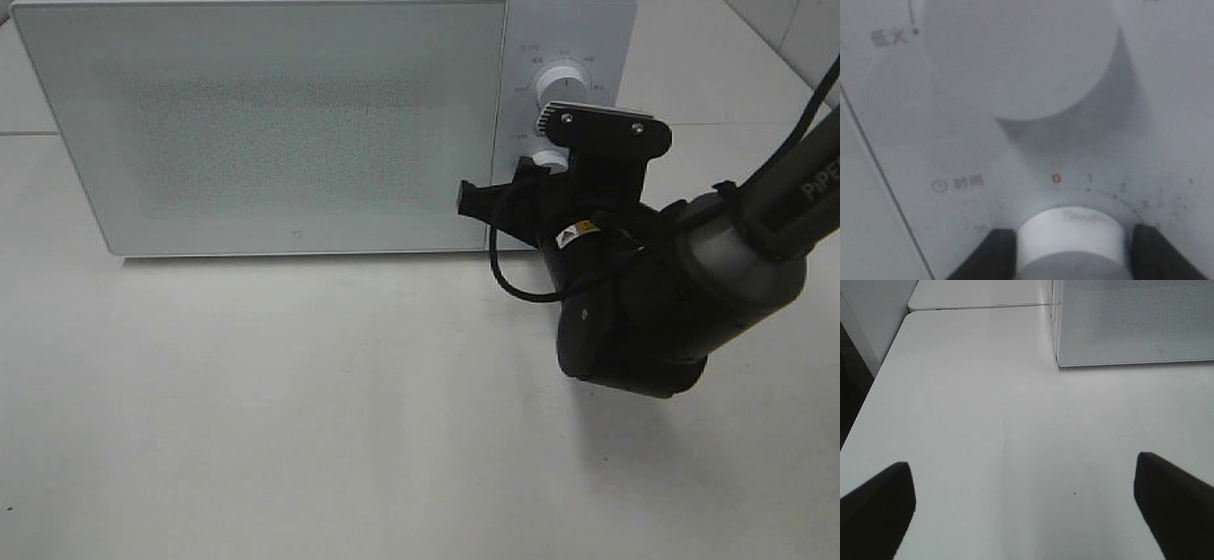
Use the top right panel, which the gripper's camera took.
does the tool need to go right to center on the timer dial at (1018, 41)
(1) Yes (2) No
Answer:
(2)
